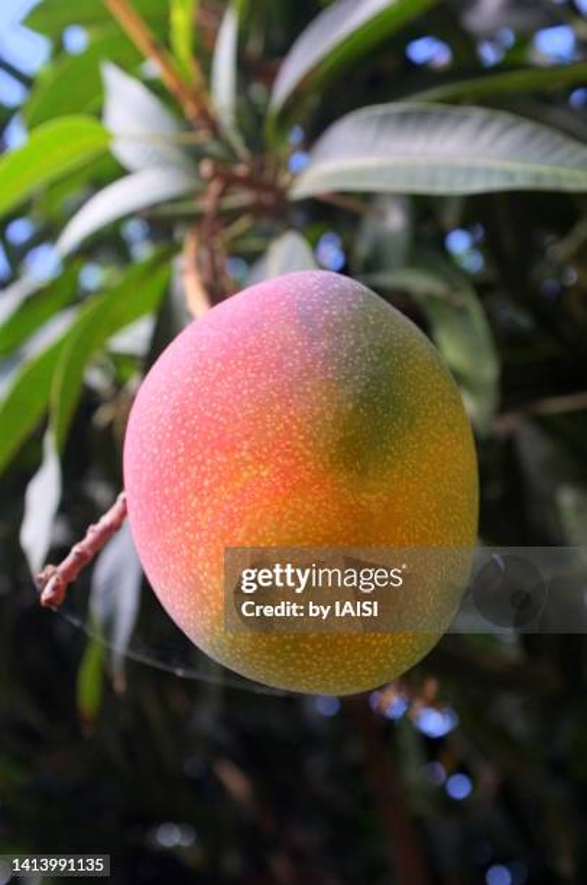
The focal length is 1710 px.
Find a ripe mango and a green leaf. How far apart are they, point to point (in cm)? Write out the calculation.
Ripe mango: pixel (301, 467), depth ≈ 43.0 cm
Green leaf: pixel (100, 331), depth ≈ 70.0 cm
Gap across the image ≈ 9.6 cm
Depth gap = 70.0 − 43.0 = 27.0 cm
Distance = √(gap across the image² + depth gap²) = √(9.6² + 27.0²) = 28.7 cm
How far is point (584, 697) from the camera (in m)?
0.927
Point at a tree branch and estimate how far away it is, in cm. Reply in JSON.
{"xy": [80, 556], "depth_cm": 45.9}
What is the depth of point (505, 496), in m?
0.814
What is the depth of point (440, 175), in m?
0.615
